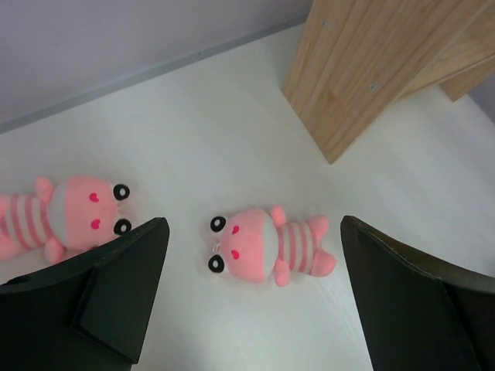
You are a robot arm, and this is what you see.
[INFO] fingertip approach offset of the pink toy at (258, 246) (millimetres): 142
